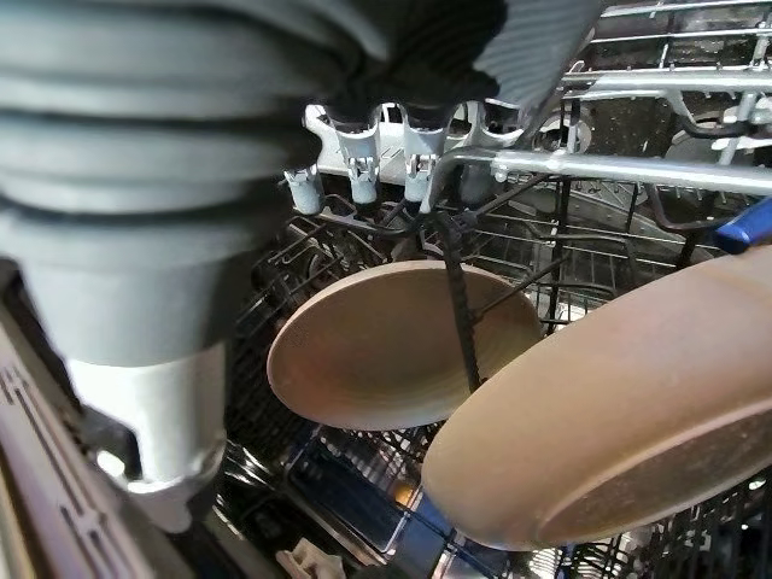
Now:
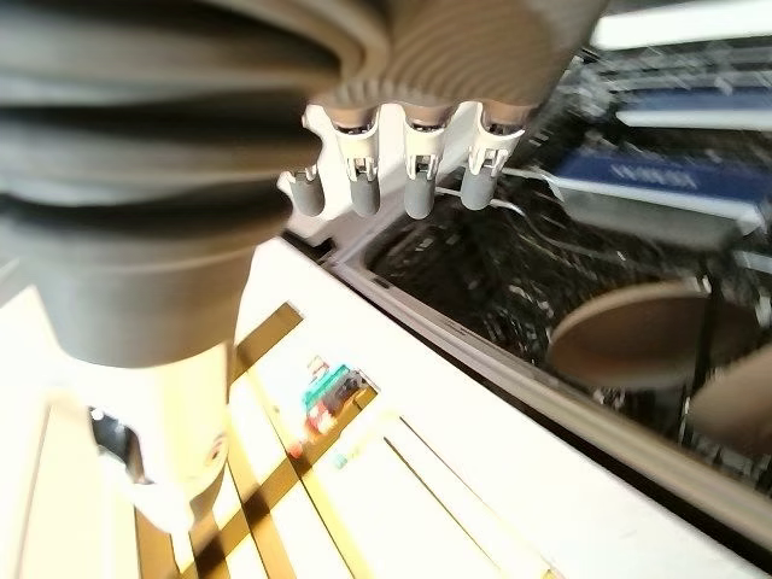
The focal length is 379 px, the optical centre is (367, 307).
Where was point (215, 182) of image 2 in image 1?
on the gripper
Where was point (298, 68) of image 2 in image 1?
on the gripper
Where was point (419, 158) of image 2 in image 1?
moved
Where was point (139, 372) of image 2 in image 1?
on the gripper
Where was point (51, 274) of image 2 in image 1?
on the gripper
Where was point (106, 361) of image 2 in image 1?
on the gripper
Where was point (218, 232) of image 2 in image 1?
on the gripper
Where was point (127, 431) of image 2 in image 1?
on the gripper
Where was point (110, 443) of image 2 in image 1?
on the gripper
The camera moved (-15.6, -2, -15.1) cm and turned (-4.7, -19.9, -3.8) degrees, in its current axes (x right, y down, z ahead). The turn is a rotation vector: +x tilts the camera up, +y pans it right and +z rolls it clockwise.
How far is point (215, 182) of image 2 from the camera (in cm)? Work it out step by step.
In image 1: it moves with the camera, so can't triangulate
Depth ≈ 5.7 cm
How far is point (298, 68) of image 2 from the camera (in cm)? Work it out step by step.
In image 1: it moves with the camera, so can't triangulate
Depth ≈ 5.2 cm
